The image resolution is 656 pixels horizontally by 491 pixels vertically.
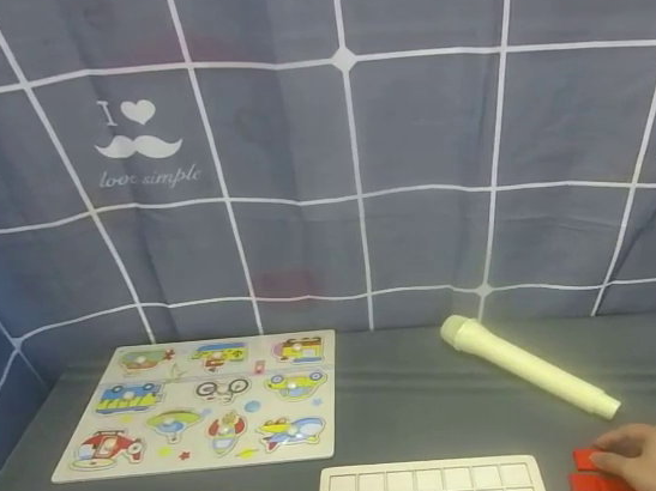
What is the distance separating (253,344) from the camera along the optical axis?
0.76 m

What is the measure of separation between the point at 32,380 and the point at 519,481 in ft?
2.04

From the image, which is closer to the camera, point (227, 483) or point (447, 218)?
point (227, 483)

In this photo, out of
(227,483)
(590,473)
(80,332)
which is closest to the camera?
(590,473)

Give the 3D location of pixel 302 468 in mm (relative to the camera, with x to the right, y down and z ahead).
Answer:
(-27, 261, 573)

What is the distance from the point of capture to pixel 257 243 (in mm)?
697

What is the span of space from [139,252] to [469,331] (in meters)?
0.43

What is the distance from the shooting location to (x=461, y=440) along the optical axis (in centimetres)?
57.3

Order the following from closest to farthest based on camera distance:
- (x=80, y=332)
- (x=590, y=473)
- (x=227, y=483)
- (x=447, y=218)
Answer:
1. (x=590, y=473)
2. (x=227, y=483)
3. (x=447, y=218)
4. (x=80, y=332)

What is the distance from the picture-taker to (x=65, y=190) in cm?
65.1

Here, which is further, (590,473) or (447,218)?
(447,218)

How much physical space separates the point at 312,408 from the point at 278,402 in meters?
0.04

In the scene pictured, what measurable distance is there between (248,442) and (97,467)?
0.16 meters

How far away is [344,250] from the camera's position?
0.70 m

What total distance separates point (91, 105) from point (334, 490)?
0.50m

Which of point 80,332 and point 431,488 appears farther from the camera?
point 80,332

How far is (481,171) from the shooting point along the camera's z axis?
24.18 inches

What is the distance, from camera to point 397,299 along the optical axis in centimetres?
74.5

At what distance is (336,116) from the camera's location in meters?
0.59

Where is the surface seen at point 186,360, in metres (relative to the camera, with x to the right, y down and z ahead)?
(-0.184, 0.168, 0.742)

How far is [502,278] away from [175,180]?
421mm

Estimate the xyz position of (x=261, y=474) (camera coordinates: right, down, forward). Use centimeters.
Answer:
(-6.9, 26.6, 57.5)

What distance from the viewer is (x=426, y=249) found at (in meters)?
0.69
